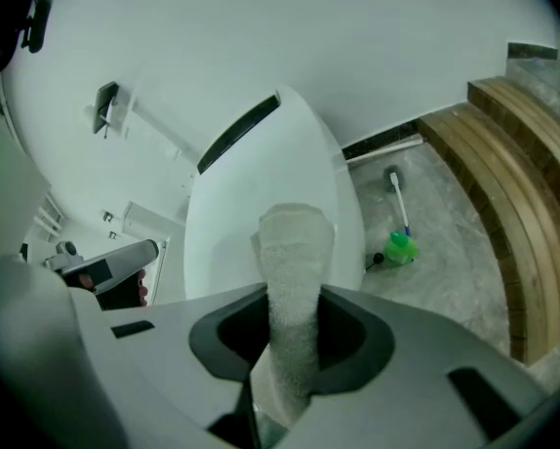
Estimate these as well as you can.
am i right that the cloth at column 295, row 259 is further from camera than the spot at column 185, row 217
nope
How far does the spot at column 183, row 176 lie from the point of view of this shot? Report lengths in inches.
around 32.8 in
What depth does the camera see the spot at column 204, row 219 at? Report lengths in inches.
around 12.0 in
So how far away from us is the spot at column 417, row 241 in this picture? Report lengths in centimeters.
around 38.4 cm
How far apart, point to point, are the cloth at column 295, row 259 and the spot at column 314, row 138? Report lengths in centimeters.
around 16.6 cm
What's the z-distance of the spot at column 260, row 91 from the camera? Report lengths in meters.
around 0.420 m
